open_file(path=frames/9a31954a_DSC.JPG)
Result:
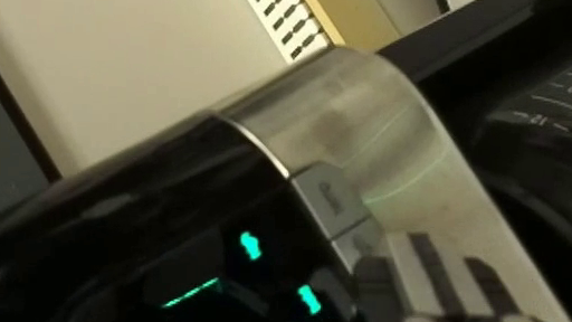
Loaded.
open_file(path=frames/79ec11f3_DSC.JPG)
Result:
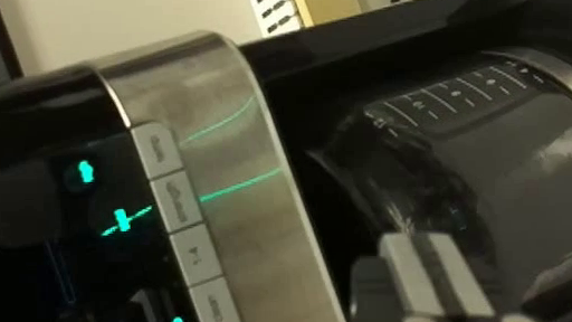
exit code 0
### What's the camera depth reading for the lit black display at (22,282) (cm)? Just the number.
21.7

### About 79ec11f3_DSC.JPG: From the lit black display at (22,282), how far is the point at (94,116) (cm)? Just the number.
5.2

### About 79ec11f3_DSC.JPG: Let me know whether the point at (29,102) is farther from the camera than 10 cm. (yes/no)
Yes.

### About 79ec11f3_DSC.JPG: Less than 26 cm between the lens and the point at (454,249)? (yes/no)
Yes.

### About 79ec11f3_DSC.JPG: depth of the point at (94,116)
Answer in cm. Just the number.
23.7

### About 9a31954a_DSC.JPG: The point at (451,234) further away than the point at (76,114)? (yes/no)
No.

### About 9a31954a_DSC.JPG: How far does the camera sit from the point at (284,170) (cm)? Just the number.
18.4

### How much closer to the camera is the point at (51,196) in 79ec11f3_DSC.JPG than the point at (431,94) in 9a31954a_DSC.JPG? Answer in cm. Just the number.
7.2

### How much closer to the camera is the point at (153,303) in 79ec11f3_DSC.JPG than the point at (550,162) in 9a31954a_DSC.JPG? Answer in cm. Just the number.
3.6

